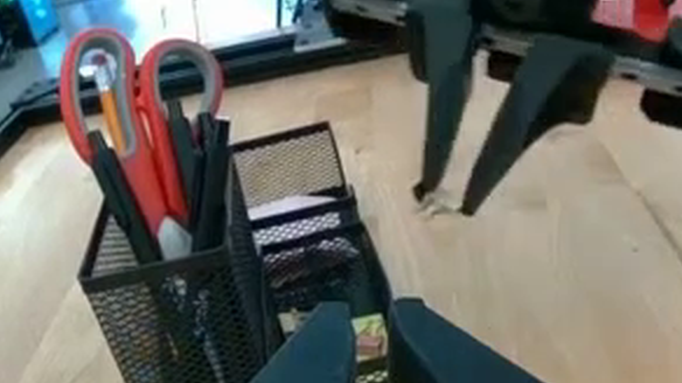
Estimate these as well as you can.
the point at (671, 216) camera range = 0.39 m.
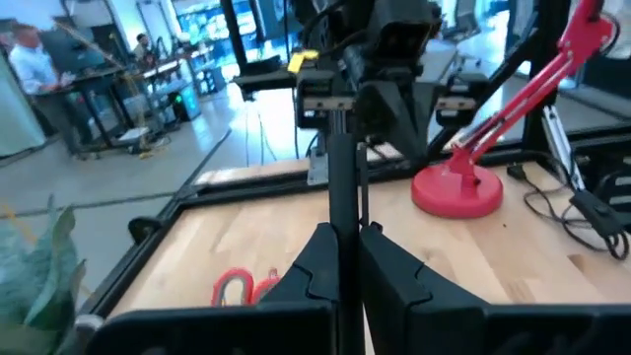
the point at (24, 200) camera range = 3.04 m.
